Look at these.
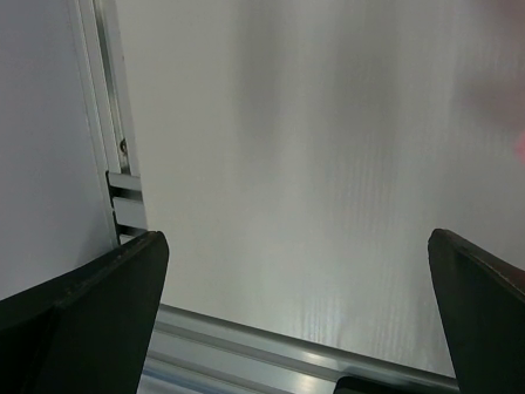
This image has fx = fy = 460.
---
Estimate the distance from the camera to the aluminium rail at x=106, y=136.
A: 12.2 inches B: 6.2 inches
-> A
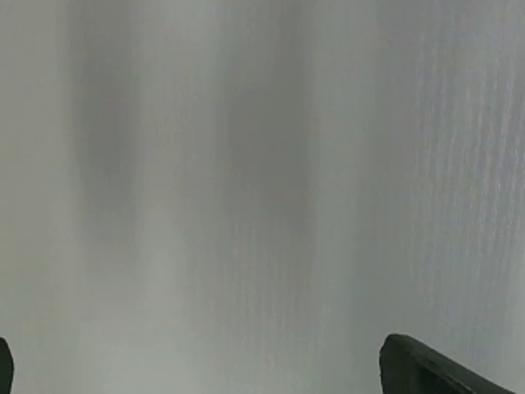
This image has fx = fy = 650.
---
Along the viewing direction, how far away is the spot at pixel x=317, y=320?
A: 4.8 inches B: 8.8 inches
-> B
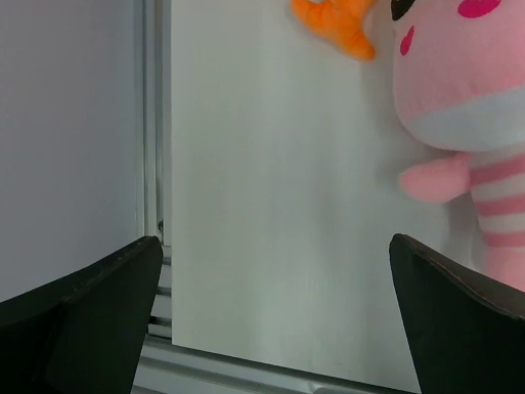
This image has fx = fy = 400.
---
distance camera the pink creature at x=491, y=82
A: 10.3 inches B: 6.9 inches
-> B
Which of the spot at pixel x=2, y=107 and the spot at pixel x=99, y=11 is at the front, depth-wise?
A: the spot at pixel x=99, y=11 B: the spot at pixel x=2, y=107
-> B
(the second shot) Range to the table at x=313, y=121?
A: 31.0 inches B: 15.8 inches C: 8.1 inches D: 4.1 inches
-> C
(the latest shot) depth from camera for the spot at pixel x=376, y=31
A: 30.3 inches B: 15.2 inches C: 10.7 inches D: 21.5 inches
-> C
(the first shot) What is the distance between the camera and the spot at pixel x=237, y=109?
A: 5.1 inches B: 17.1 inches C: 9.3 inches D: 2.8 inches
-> C
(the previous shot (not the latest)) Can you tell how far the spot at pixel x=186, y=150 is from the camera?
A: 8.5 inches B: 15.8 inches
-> A
